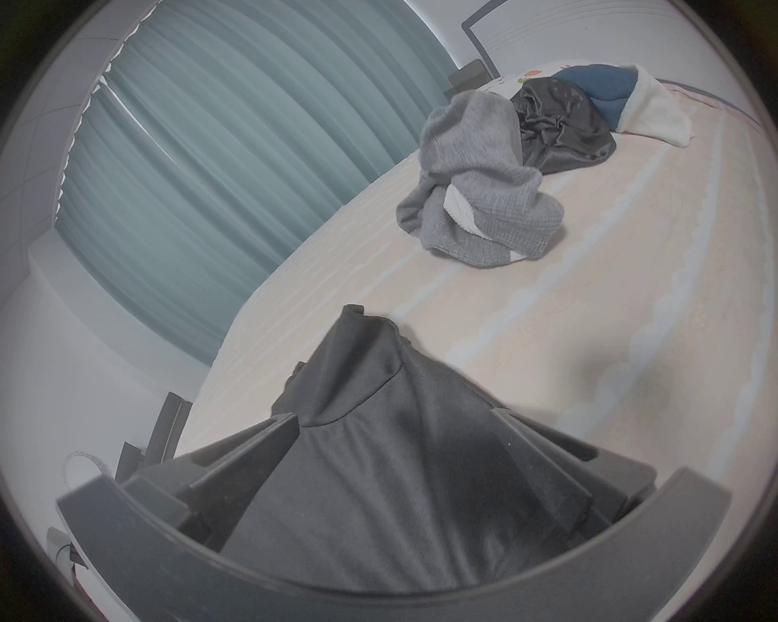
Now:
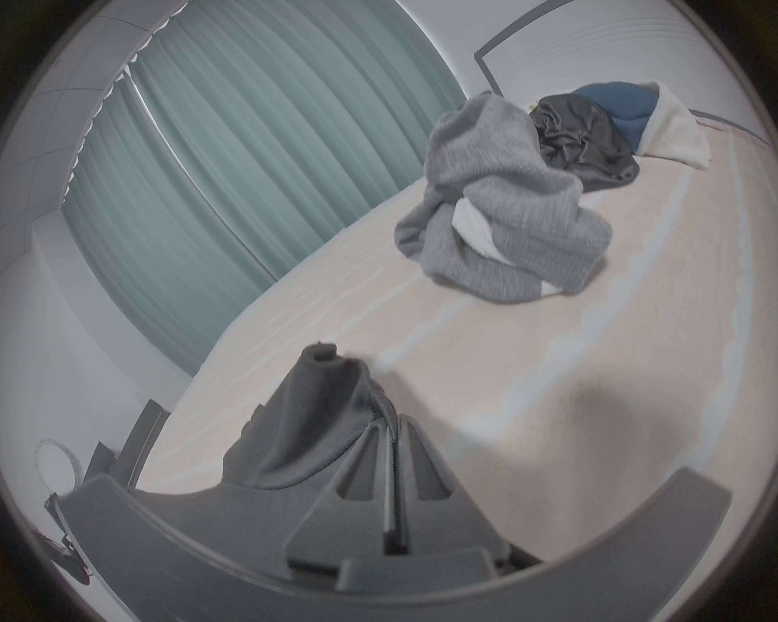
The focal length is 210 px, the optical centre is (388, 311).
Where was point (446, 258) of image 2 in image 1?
[439, 236]
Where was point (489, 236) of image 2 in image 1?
[472, 217]
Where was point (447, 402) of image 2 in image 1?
[444, 337]
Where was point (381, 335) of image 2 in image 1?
[393, 298]
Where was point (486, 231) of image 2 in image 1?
[469, 213]
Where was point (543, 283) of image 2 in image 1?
[512, 252]
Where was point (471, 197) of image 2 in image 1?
[457, 186]
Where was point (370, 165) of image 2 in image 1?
[364, 141]
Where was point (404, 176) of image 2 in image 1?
[397, 149]
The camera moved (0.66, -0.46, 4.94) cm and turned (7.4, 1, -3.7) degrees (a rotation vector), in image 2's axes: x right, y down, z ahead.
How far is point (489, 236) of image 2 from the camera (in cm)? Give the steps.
Match in image 1: (472, 217)
Lens distortion: too large to triangulate
Depth by eye ≈ 12.4 cm
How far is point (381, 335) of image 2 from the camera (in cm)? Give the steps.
Match in image 1: (393, 298)
Lens distortion: small
Without the rotation = (393, 298) rotated by (-7.4, -1, 3.7) degrees = (389, 325)
Disparity in y = 325 - 335 = -10 px
Pixels from centre = 325 - 311 = 14 px
Depth = (focal length · move down - pixels from centre · move ahead) / disparity = (210 · (-0.46) - 14 · 4.94) / (-10) = (-96.6 - 69.16) / (-10) = -165.76 / (-10) = 16.6 cm
